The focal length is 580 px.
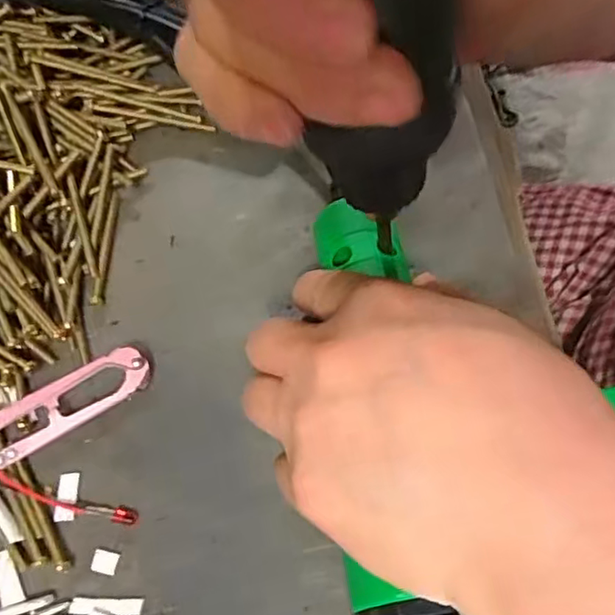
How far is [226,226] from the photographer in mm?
264

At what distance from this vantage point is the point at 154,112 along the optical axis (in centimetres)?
29.2

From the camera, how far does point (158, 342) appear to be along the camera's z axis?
245mm

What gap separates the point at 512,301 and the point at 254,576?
0.152m

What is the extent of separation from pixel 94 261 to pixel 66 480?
0.094 m

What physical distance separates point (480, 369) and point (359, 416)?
0.032m

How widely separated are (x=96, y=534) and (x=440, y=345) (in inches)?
5.94

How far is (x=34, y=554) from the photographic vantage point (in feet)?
0.669

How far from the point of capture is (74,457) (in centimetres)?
22.4

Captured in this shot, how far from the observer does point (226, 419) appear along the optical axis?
229 mm

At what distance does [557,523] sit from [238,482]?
0.427ft

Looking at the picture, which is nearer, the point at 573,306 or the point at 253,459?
the point at 253,459

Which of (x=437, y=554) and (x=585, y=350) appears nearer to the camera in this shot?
(x=437, y=554)

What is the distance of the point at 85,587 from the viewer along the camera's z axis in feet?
0.659

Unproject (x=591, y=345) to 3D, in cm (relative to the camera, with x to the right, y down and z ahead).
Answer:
(16.4, 2.3, 33.7)

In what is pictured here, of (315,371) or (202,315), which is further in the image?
(202,315)

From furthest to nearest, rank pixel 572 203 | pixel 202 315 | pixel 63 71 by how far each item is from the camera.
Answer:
pixel 572 203
pixel 63 71
pixel 202 315

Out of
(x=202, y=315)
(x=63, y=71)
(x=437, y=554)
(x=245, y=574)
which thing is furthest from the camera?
(x=63, y=71)

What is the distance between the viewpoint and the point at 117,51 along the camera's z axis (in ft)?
1.009

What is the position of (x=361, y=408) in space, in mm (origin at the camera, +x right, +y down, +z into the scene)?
(14, 26, 145)

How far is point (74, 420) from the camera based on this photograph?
0.738ft

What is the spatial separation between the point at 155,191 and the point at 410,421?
0.187m

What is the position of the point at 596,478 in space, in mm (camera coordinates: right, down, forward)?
(62, 37, 121)
